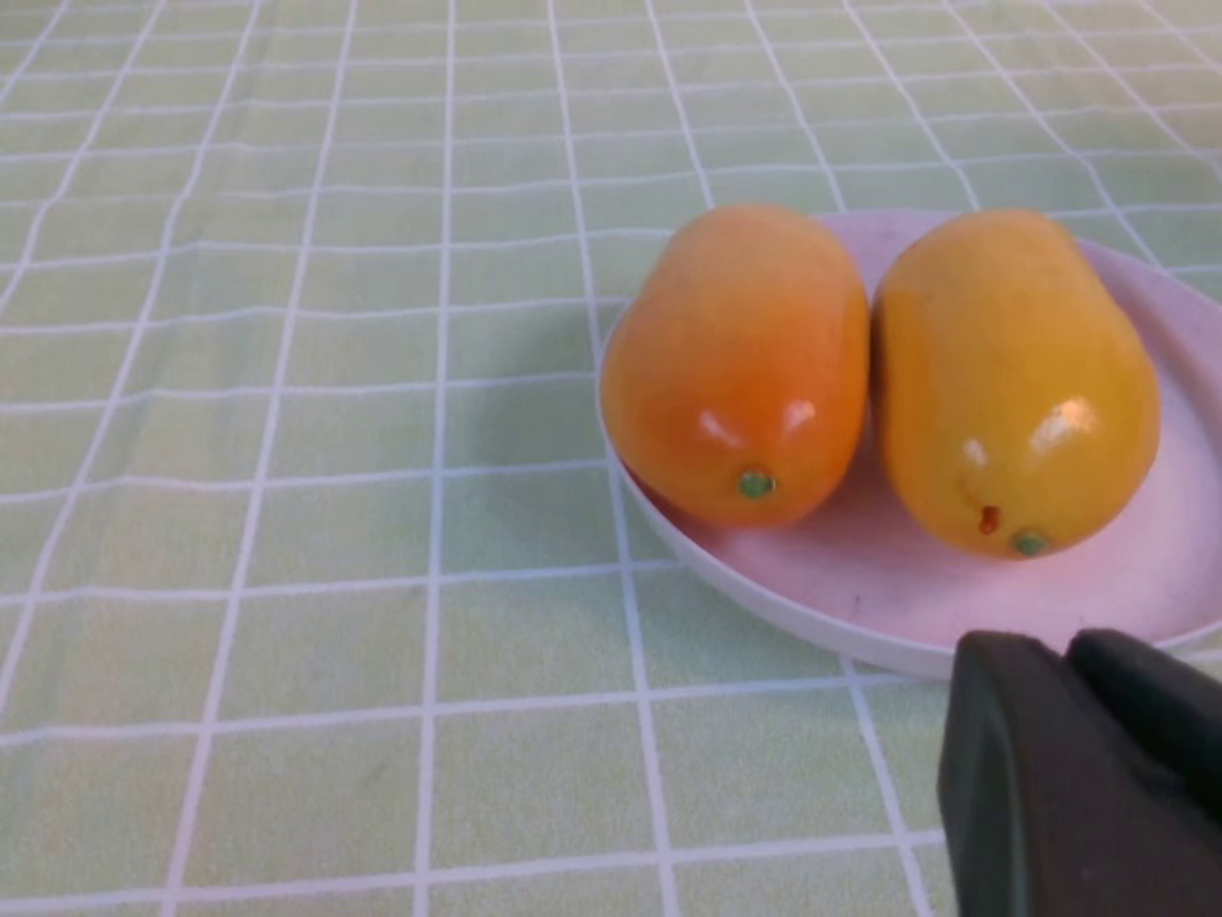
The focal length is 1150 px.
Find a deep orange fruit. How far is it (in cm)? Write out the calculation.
Pixel: (736, 362)
Edges: (602, 365), (867, 365)
Size in pixels = 867 − 602 = 265 px
True size ≈ 6.5 cm
Depth = focal length × true size ÷ size in pixels = 1150 × 6.5 ÷ 265 = 28.2 cm
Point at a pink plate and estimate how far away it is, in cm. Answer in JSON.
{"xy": [854, 581], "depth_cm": 28.3}
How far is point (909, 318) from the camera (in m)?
0.28
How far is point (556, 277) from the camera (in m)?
0.39
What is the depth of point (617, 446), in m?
0.28
